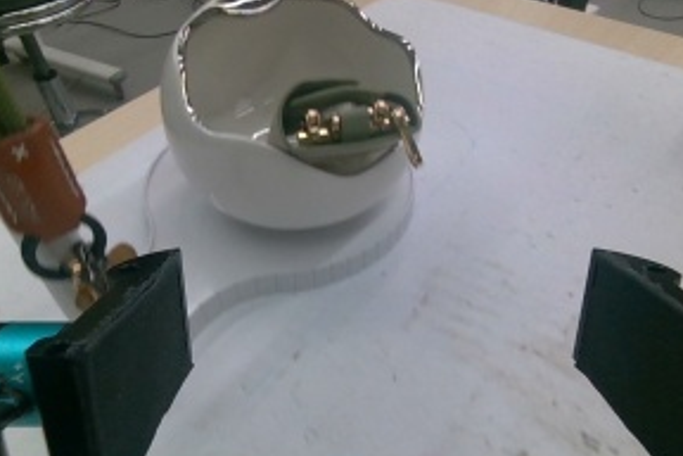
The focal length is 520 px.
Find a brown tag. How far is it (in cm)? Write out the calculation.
Location: (20, 165)
Edges: (7, 136), (52, 235)
Apparent span = sqrt((52 - 7)**2 + (235 - 136)**2) = 109 px
Actual span ~ 3.4 cm
Distance from the camera = focal length * actual span / apparent span = 520 * 3.4 / 109 = 16.2 cm
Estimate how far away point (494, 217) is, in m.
0.317
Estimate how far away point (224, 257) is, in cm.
27.5
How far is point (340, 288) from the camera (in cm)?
27.8
